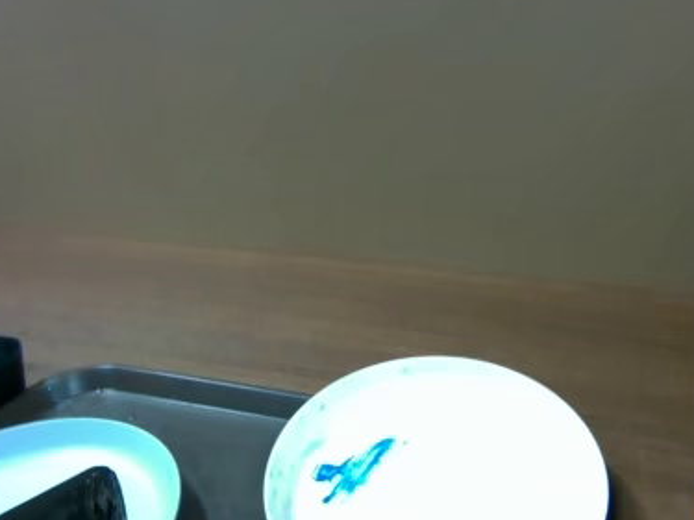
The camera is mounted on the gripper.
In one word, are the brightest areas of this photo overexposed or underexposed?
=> Overexposed
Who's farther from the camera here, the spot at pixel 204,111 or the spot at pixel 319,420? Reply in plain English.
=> That would be the spot at pixel 204,111.
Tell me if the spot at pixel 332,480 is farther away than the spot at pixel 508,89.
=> no
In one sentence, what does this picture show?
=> A white plate with a blue mark and a pale bluish plate sit with a dark tray on a brown wood-look surface, with black gripper parts at the left edge and a plain greyish-brown background.
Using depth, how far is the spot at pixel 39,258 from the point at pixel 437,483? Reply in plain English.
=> I get 59.7 cm.
